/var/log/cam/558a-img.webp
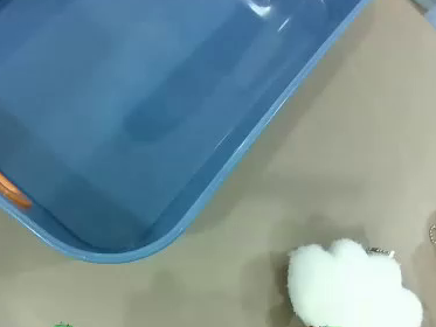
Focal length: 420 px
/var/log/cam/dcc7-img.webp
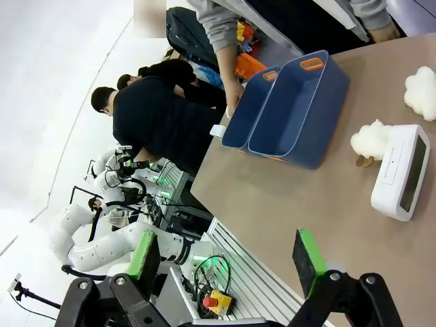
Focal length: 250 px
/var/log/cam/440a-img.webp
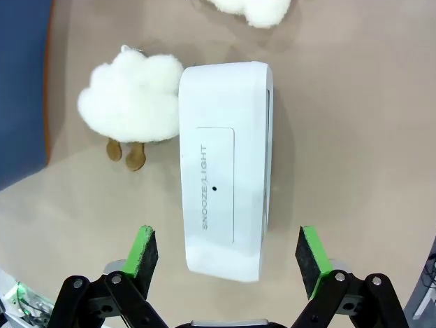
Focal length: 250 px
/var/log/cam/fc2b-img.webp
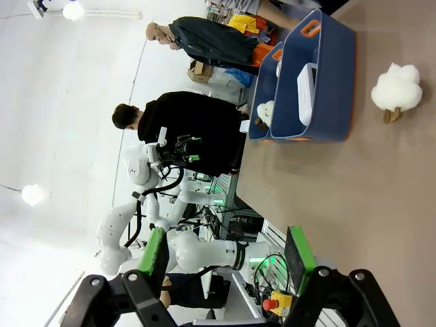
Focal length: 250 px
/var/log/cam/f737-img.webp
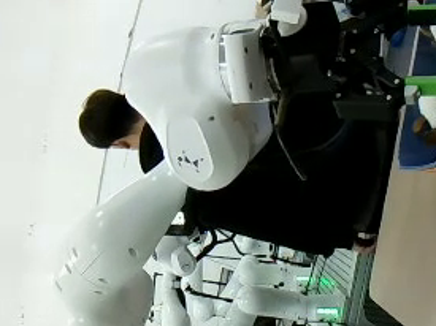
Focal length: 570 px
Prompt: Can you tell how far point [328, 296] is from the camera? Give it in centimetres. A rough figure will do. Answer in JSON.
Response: {"result_cm": 219}

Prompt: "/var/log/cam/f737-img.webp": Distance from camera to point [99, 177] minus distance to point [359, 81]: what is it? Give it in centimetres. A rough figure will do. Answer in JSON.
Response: {"result_cm": 451}

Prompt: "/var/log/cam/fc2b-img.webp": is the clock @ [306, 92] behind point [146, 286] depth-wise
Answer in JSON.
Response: {"result": true}

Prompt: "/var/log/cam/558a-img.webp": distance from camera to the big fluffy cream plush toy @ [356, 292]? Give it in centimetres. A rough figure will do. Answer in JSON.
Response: {"result_cm": 23}

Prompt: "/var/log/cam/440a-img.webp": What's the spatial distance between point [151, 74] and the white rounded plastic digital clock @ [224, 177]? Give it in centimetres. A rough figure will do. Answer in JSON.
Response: {"result_cm": 10}

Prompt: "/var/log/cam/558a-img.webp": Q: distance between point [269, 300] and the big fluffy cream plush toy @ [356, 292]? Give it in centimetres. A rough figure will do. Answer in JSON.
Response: {"result_cm": 6}

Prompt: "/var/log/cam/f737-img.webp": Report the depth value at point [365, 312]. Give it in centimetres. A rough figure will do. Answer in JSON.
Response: {"result_cm": 198}

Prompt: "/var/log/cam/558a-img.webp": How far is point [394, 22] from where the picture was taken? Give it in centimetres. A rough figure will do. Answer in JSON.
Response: {"result_cm": 34}

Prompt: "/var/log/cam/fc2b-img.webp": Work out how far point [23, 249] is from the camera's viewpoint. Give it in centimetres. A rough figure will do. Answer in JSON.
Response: {"result_cm": 322}

